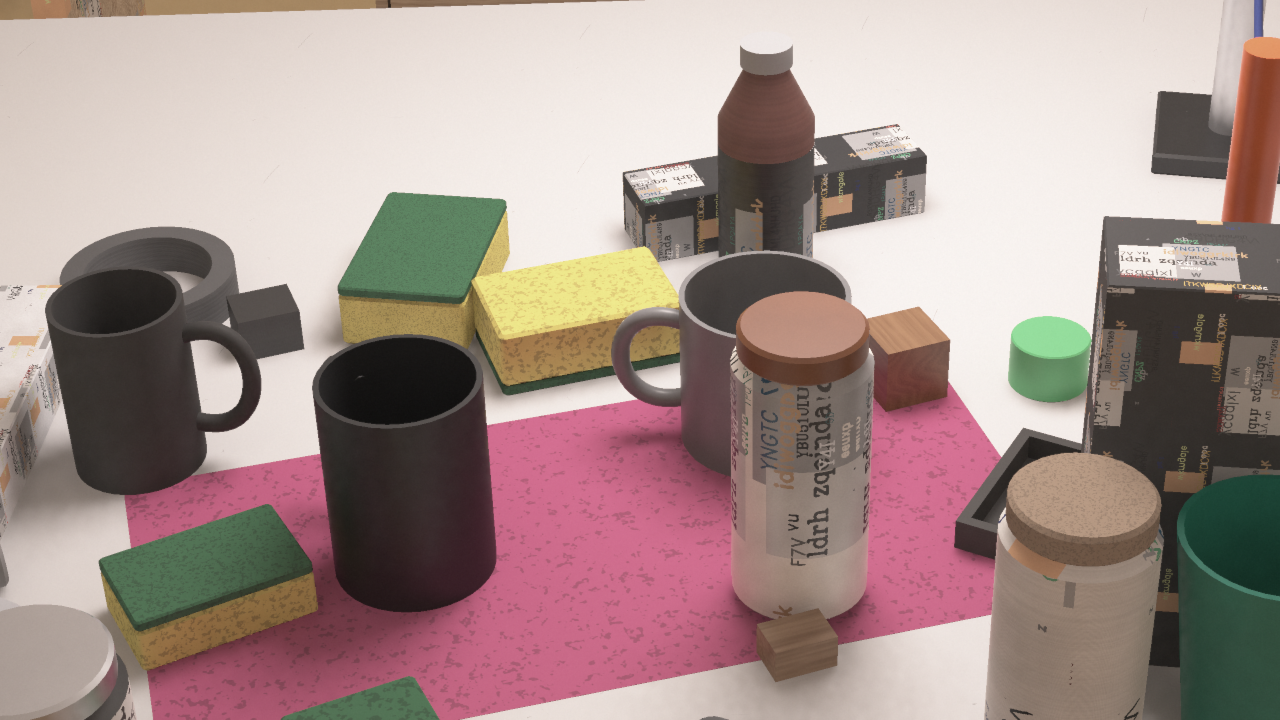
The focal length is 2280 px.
Q1. For this image, determine the depth of the cylinder at (1049, 359).
A) 59 centimetres
B) 28 centimetres
C) 261 centimetres
D) 124 centimetres
A1. D)

Q2. Find the distance between the box at (842, 191) and the mug at (137, 379).
A) 22 centimetres
B) 46 centimetres
A2. B)

Q3. From the camera's point of view, how much farther is the box at (842, 191) than the mug at (137, 379)?
A) 11 centimetres
B) 5 centimetres
C) 24 centimetres
D) 3 centimetres
A3. C)

Q4. What is the distance between the camera and the bottle at (766, 154)?
A) 37 centimetres
B) 130 centimetres
C) 69 centimetres
D) 244 centimetres
A4. B)

Q5. If I'm looking through this camera, how far away is point (670, 87)?
A) 239 centimetres
B) 159 centimetres
A5. B)

